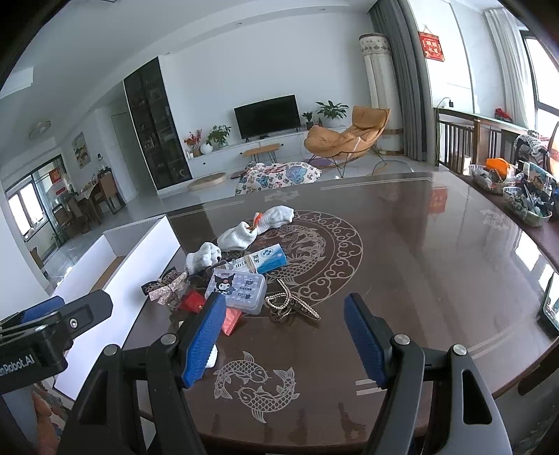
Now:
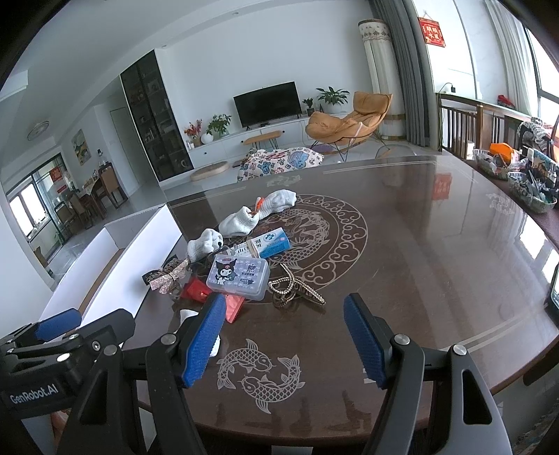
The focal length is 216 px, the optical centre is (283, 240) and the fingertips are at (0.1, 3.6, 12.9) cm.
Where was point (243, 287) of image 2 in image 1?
[240, 301]
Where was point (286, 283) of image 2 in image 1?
[283, 299]
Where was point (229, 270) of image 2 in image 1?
[227, 284]
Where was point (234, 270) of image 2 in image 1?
[233, 284]
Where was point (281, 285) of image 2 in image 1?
[277, 300]
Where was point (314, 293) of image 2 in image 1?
[309, 309]
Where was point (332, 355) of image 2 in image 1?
[326, 368]
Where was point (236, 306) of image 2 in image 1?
[233, 319]
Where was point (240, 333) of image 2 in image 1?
[237, 346]
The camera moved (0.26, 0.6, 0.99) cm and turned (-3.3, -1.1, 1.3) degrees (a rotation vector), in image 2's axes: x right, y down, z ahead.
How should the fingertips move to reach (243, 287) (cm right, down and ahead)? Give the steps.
In image 1: (240, 301)
Lens distortion: small
With the camera's turn undone = (240, 301) rotated by (3.3, 1.1, -1.3) degrees = (246, 288)
Shift in x = 246 − 243 = 3 px, too small to triangulate
Depth ≈ 30.7 cm
Right of the camera ≈ -5.9 cm
Down from the camera ≈ 6.8 cm
From the fingertips = (right, down, depth) − fingertips = (-5.9, 6.8, 30.7) − (0.1, 3.6, 12.9) = (-6.0, 3.2, 17.8) cm
Would the fingertips close on that exact spot? no
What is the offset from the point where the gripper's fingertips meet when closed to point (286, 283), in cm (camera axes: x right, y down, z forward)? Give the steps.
In image 1: (283, 299)
Lens distortion: small
With the camera's turn undone = (283, 299) rotated by (3.3, 1.1, -1.3) degrees = (288, 286)
Shift in y = 286 − 283 = 3 px, too small to triangulate
Depth ≈ 33.9 cm
Right of the camera = (x − centre x) × depth ÷ focal length = (286 − 283) × 33.9 ÷ 216 = 0.5 cm
Down from the camera = (y − centre y) × depth ÷ focal length = (283 − 240) × 33.9 ÷ 216 = 6.7 cm
From the fingertips = (right, down, depth) − fingertips = (0.5, 6.7, 33.9) − (0.1, 3.6, 12.9) = (0.4, 3.1, 21.0) cm
Would the fingertips close on that exact spot? no
